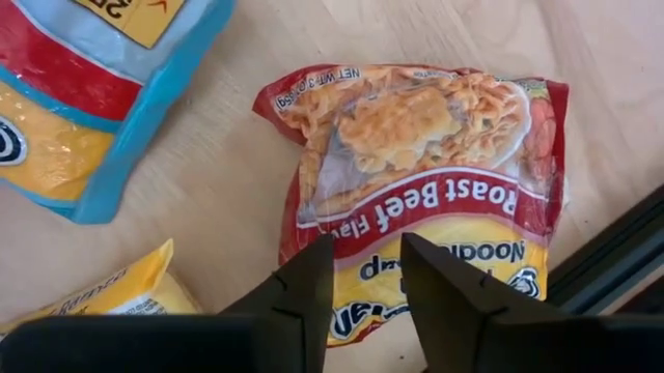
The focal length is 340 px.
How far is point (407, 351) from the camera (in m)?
0.187
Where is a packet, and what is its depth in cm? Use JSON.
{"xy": [100, 57], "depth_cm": 9.8}
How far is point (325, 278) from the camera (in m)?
0.079
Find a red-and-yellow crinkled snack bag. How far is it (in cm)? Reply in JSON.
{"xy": [432, 161], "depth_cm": 11.2}
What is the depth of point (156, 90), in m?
0.108
